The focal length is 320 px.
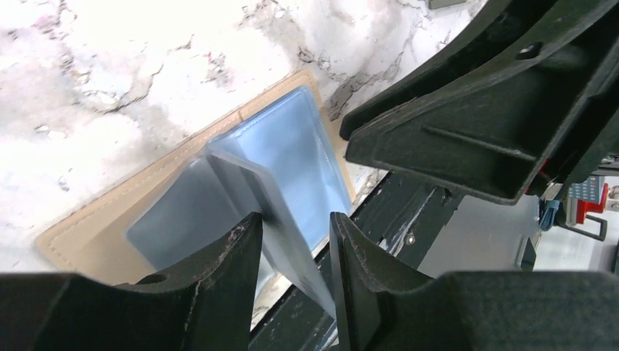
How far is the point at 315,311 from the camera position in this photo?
0.239 metres

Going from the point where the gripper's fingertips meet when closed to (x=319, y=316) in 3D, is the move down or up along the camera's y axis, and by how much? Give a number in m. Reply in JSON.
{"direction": "down", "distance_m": 0.087}

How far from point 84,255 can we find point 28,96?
6.4 centimetres

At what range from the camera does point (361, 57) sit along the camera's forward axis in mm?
234

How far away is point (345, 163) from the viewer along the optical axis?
23.7cm

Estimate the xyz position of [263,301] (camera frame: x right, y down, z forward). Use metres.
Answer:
(-0.031, 0.077, 0.200)

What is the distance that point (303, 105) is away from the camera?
19.3 cm

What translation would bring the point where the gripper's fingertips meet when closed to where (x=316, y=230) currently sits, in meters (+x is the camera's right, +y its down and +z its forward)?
(0.010, 0.016, 0.067)

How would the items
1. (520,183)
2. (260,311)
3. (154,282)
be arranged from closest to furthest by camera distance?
1. (154,282)
2. (520,183)
3. (260,311)

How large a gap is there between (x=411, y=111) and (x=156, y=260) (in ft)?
0.443

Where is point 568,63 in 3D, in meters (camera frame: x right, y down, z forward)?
(0.096, -0.044, 0.118)

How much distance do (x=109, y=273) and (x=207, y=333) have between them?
9.7 centimetres

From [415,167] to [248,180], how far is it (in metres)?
0.078

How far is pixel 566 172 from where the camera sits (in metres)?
0.138

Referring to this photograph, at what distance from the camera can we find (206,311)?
65mm

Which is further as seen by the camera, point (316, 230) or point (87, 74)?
point (316, 230)

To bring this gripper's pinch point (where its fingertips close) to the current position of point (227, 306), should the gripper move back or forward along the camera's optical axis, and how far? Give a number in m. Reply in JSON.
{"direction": "back", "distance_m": 0.067}

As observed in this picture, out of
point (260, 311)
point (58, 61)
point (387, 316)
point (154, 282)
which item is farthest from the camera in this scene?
point (260, 311)

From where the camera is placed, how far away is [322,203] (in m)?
0.212

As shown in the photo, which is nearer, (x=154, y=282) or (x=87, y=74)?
(x=154, y=282)

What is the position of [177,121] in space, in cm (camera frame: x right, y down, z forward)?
(-6.4, -2.7, 14.8)

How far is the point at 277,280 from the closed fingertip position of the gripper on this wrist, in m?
0.076

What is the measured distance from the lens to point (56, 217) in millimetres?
121

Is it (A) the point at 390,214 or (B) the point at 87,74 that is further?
(A) the point at 390,214

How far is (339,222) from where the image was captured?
4.89 inches

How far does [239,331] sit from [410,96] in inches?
5.16

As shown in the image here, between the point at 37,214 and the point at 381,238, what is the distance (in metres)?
0.241
